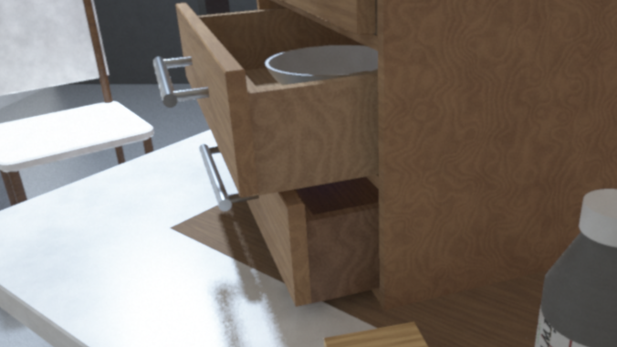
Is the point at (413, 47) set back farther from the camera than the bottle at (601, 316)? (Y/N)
Y

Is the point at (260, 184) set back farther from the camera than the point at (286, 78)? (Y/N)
N

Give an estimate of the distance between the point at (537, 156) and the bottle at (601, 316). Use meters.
0.186 meters

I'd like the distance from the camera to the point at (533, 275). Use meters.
0.449 meters

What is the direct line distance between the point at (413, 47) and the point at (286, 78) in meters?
0.195 meters

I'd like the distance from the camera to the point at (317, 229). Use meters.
0.396 meters

